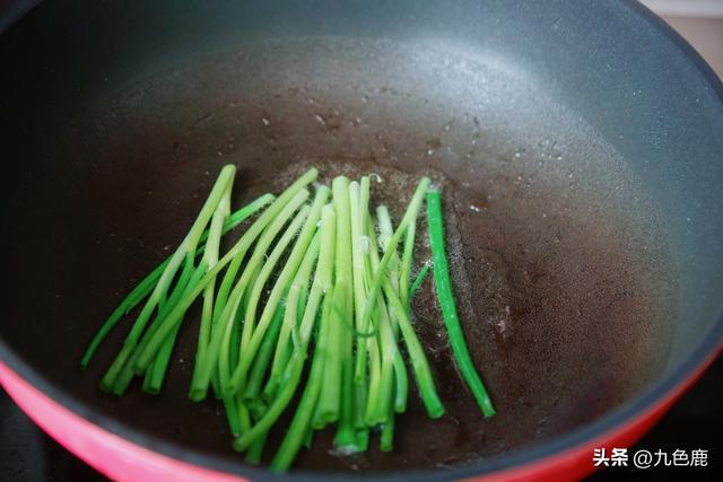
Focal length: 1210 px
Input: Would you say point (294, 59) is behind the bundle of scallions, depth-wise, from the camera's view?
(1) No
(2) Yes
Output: 2
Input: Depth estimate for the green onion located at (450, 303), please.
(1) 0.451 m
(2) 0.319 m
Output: 1
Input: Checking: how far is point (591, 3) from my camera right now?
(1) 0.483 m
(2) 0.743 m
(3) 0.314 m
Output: 1
